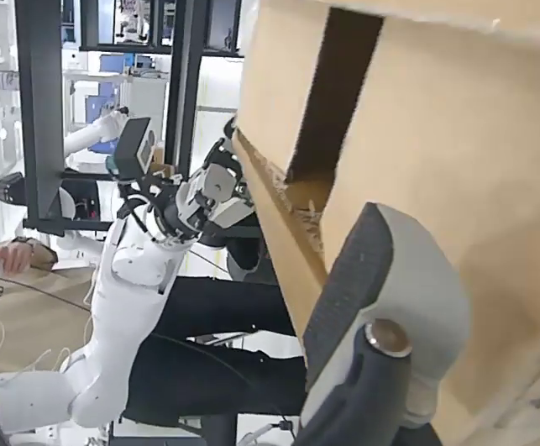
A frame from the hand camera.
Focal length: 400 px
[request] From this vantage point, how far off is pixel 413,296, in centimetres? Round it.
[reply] about 8 cm
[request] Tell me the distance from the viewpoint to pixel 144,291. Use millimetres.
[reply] about 578 mm
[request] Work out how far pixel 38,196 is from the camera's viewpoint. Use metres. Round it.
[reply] about 0.77 m
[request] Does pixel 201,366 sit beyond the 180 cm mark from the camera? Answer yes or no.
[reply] no
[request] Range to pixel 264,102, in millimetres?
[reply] about 325 mm
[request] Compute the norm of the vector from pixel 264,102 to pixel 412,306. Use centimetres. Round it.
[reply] about 27 cm
